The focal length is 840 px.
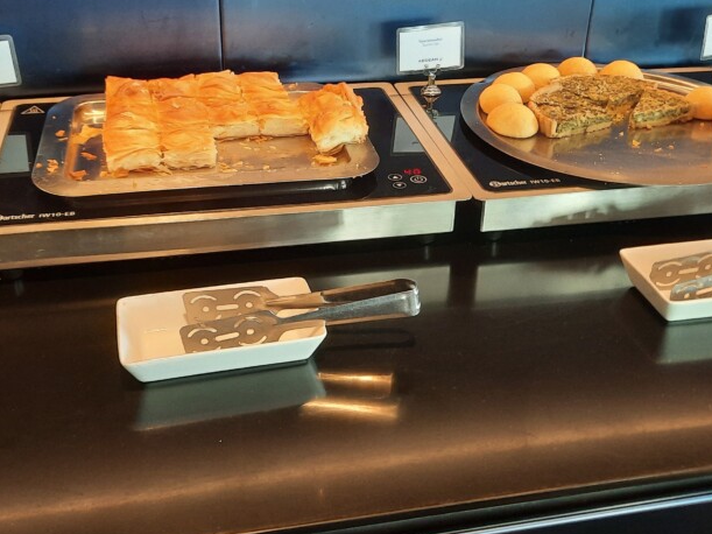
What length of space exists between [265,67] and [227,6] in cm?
11

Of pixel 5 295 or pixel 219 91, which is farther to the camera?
pixel 219 91

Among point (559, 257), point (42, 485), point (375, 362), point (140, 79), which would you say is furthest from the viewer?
point (140, 79)

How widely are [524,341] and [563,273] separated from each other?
0.14 metres

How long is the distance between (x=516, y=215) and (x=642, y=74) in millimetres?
447

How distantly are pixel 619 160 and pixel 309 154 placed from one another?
1.28 ft

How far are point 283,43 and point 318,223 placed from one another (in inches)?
17.1

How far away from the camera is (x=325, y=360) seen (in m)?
0.85

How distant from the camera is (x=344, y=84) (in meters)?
1.16

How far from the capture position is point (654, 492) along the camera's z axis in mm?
783

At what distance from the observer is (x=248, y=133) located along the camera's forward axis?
41.8 inches

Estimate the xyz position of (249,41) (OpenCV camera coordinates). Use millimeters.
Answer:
(-161, -342, 1252)

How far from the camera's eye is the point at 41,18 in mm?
1171

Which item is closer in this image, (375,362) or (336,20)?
(375,362)

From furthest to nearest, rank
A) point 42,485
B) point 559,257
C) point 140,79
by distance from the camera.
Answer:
point 140,79 → point 559,257 → point 42,485

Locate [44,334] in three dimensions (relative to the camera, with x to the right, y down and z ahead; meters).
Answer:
(-0.32, 0.07, 0.87)

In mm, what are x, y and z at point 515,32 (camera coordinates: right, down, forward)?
(257, -378, 1336)

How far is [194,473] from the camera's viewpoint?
73 cm

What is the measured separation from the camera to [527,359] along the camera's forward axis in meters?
0.87

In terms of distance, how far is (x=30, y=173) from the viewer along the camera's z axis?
39.0 inches

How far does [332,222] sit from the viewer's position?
0.95 m

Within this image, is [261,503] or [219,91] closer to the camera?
[261,503]

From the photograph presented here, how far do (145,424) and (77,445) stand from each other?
0.20ft
